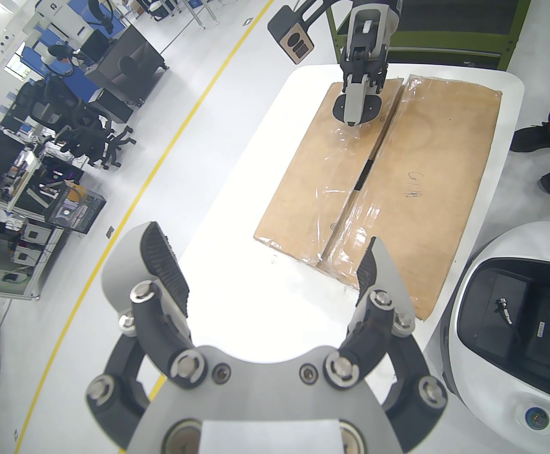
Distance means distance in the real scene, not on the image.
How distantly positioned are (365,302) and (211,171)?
5.901ft

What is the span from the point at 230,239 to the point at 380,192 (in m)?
0.396

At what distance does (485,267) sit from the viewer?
22.00 inches

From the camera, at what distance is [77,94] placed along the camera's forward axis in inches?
115.07

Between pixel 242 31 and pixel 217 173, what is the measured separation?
1.973m

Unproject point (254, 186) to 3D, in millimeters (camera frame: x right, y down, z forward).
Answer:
(-37, -123, 579)

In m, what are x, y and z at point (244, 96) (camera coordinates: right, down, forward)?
(-0.210, -1.236, 1.857)

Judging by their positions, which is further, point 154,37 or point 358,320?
point 154,37

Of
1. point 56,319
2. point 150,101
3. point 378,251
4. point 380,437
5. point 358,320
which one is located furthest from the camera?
point 150,101

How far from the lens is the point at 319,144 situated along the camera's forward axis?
327 mm

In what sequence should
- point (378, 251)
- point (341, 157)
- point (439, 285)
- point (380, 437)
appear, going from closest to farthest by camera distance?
point (380, 437) < point (378, 251) < point (439, 285) < point (341, 157)

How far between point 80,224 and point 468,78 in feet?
10.916

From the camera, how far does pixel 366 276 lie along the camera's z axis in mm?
104

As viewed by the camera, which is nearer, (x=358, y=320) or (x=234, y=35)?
(x=358, y=320)

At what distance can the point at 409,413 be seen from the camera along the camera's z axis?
0.186 ft

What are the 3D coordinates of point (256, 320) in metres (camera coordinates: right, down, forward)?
(-0.025, 0.201, 0.454)

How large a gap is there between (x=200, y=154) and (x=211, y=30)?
7.549 feet

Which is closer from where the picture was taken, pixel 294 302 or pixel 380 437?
pixel 380 437

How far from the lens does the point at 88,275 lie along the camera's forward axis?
82.14 inches

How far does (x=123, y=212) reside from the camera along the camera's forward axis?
2162 millimetres

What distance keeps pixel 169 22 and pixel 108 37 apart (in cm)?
194.4

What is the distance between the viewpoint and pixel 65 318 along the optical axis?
6.747ft

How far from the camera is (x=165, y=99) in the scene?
2.605m
